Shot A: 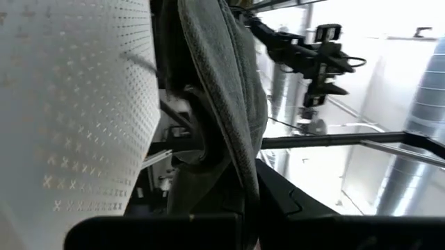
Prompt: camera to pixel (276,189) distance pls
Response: 7.3 cm.

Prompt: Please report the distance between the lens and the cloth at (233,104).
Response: 8.3 cm.

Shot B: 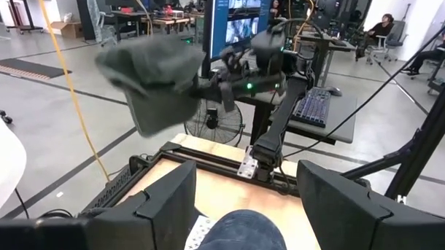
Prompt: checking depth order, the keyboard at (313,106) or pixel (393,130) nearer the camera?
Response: The keyboard at (313,106).

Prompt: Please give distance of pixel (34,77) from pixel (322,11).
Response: 436.3 cm.

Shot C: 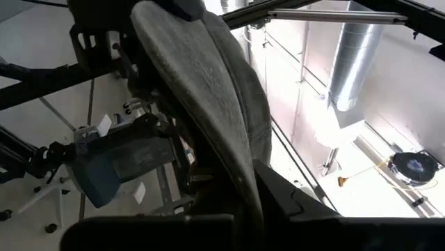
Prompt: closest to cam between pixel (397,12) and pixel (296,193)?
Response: Pixel (296,193).

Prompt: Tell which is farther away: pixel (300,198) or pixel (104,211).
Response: Pixel (104,211).

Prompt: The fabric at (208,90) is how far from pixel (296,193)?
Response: 4.8 cm.

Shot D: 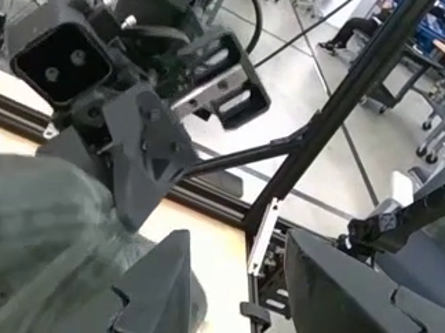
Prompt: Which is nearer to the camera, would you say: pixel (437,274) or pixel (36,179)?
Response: Pixel (36,179).

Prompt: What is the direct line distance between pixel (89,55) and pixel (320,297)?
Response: 20.8 cm.

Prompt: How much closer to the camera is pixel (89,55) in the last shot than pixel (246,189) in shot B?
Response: 50.3 cm.

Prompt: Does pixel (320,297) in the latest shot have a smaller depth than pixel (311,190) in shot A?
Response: Yes.

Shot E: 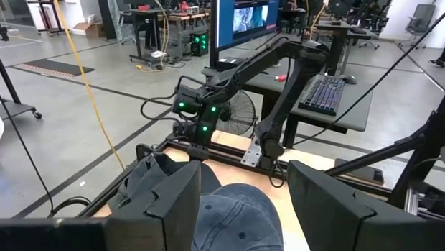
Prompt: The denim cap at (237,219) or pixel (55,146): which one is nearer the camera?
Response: The denim cap at (237,219).

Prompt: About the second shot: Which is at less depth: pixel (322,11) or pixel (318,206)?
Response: Pixel (318,206).

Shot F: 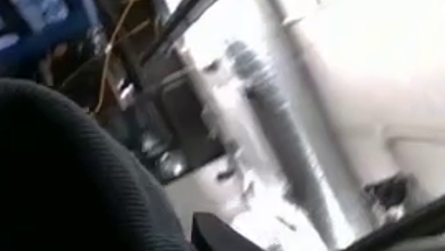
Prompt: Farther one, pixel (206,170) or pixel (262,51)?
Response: Pixel (206,170).

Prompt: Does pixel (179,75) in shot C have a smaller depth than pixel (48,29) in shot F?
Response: Yes.

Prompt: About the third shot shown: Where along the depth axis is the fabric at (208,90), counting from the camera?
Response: 8.6 cm.

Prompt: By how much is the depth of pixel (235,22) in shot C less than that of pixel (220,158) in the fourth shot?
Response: 28.6 cm.

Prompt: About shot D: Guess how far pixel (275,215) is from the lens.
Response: 88.0 cm.

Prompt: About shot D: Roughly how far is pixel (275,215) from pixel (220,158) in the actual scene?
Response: 15.3 cm.

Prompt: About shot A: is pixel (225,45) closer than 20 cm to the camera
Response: Yes.

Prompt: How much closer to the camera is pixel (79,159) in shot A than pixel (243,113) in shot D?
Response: 13.4 cm.

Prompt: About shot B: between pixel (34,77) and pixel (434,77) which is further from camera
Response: Pixel (434,77).

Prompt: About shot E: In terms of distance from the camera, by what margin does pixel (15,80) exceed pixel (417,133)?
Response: 296.7 cm.

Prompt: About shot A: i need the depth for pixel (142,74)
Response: 29.9 cm.

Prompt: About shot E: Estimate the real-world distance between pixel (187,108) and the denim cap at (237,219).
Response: 34.2 cm.

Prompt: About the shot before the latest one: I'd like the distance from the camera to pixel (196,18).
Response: 513.5 cm.

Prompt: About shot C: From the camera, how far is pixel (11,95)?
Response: 51.0 cm.

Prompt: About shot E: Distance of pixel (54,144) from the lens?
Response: 219.2 cm.

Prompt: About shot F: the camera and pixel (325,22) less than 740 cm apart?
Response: Yes.

